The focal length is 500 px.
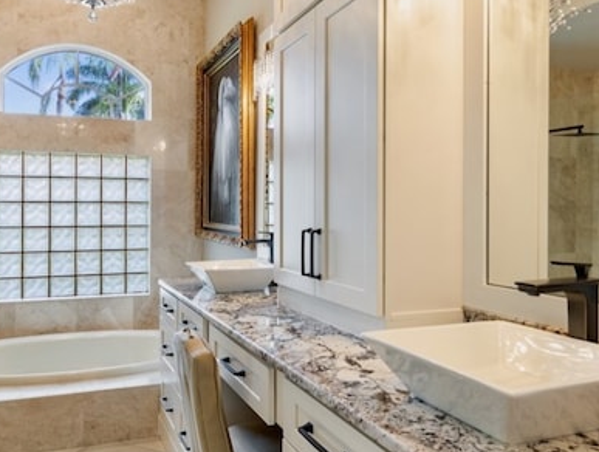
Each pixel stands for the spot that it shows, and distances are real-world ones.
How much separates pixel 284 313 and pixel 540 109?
3.75 ft

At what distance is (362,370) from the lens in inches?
52.9

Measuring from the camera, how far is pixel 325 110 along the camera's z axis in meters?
1.76

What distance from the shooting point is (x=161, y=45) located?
398cm

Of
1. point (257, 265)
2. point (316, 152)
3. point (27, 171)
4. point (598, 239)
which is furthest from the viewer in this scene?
point (27, 171)

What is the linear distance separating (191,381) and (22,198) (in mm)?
2943

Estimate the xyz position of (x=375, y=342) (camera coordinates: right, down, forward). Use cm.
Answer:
(15, 25, 112)

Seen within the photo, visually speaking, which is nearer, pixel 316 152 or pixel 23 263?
pixel 316 152

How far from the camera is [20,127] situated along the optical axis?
355 centimetres

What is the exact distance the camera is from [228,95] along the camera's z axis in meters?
3.45

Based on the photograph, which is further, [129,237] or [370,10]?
[129,237]

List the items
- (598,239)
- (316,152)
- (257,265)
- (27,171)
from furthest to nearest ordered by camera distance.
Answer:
(27,171)
(257,265)
(316,152)
(598,239)

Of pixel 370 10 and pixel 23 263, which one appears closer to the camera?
pixel 370 10

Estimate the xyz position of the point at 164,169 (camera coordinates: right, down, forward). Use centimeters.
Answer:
(-114, -48, 404)

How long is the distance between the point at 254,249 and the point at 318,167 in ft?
4.79

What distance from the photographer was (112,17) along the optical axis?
12.4 ft

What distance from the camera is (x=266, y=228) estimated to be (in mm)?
2921

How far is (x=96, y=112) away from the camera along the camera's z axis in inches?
151

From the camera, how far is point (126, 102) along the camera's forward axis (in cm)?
395

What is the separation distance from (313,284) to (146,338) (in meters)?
2.42

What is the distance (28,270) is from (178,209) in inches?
50.6

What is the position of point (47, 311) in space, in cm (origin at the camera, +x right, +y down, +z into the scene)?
(-197, 67, 369)

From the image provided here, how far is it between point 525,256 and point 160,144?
315cm
